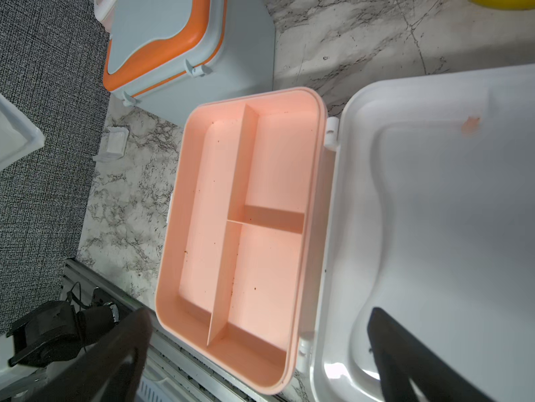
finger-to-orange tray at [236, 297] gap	12.5 cm
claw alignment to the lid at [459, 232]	Right 13.0 cm, then up 0.2 cm
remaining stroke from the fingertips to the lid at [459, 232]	6.0 cm
